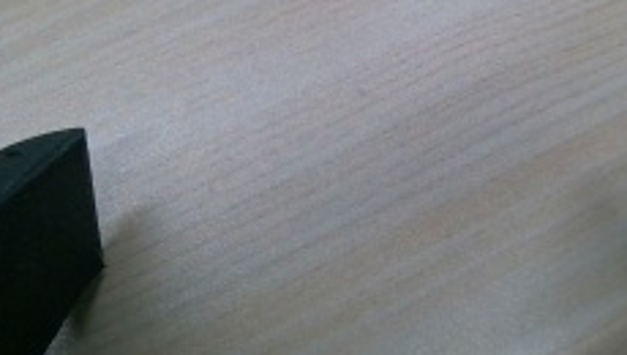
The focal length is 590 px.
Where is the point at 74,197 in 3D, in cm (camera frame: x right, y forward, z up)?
(-3.5, 8.9, -0.3)

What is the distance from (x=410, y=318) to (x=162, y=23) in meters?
0.090

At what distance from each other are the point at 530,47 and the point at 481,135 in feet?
0.091

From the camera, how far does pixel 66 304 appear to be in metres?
0.090

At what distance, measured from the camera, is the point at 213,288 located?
0.401ft

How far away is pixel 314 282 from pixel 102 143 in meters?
0.056

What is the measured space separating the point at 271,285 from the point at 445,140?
5.0 centimetres

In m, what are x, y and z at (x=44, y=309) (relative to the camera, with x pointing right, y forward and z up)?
(-0.037, 0.084, -0.018)

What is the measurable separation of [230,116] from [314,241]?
0.035m

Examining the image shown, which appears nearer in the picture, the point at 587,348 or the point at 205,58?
the point at 587,348

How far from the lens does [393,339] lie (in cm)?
11.9

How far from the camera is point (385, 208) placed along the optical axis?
128 mm

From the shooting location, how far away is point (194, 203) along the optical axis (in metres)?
0.128

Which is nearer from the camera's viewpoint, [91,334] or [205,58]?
[91,334]

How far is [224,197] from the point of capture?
12.9 cm

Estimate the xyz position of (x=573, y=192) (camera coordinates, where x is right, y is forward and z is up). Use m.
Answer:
(0.057, 0.130, -0.003)

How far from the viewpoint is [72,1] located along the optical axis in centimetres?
14.5

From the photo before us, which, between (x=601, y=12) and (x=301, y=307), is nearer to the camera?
(x=301, y=307)

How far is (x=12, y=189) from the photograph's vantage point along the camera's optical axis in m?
0.074

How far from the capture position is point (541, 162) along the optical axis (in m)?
0.132

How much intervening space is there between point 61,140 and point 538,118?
0.334 feet
